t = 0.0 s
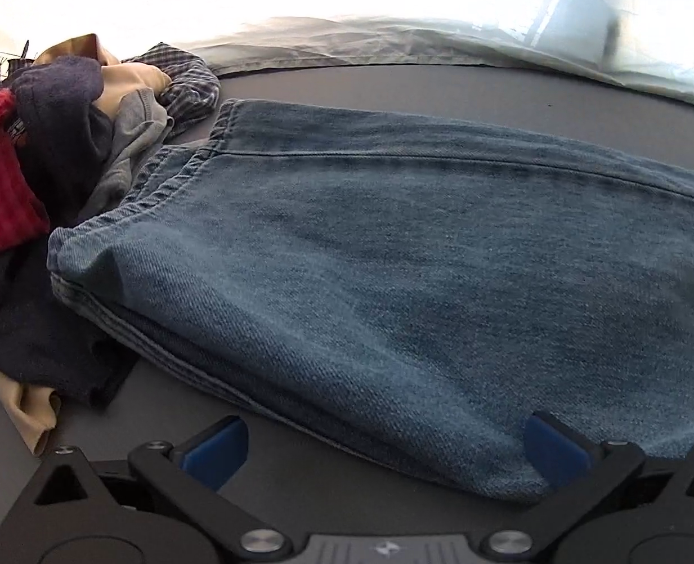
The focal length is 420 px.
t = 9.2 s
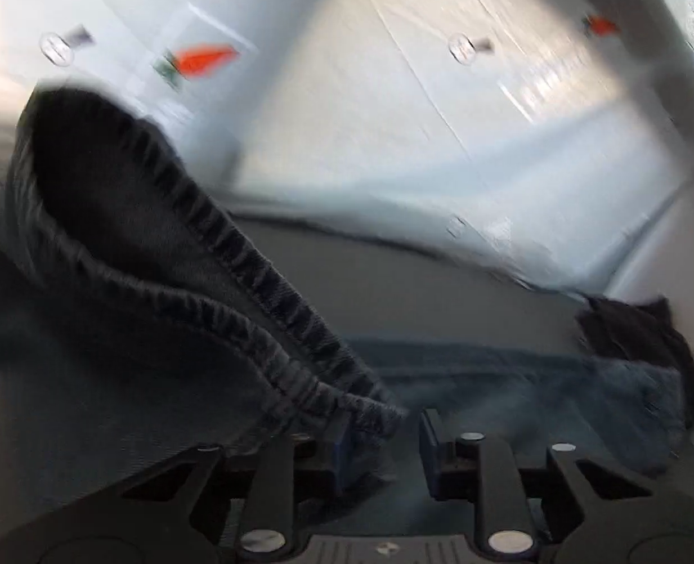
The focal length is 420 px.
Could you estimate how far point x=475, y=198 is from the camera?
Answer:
Along the camera's viewing axis, point x=475, y=198 is 592mm out.
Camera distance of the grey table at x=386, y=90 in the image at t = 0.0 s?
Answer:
Along the camera's viewing axis, the grey table at x=386, y=90 in the image at t = 0.0 s is 349mm out.
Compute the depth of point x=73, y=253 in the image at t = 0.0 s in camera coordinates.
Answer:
From where the picture was taken, point x=73, y=253 in the image at t = 0.0 s is about 180mm away.
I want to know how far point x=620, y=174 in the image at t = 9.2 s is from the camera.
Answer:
Relative to the camera, point x=620, y=174 in the image at t = 9.2 s sits at a depth of 631mm.
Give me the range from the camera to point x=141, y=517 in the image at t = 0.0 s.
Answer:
Along the camera's viewing axis, point x=141, y=517 in the image at t = 0.0 s is 60mm out.
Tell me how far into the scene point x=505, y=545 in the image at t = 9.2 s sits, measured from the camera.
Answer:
The distance between the lens and point x=505, y=545 in the image at t = 9.2 s is 53mm.
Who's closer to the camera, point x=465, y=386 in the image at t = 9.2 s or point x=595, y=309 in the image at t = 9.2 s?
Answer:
Measured from the camera, the closer of point x=465, y=386 in the image at t = 9.2 s and point x=595, y=309 in the image at t = 9.2 s is point x=465, y=386 in the image at t = 9.2 s.
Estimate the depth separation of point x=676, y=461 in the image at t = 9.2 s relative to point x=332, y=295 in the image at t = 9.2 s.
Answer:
How much farther point x=676, y=461 in the image at t = 9.2 s is than point x=332, y=295 in the image at t = 9.2 s from the camera: 97mm.
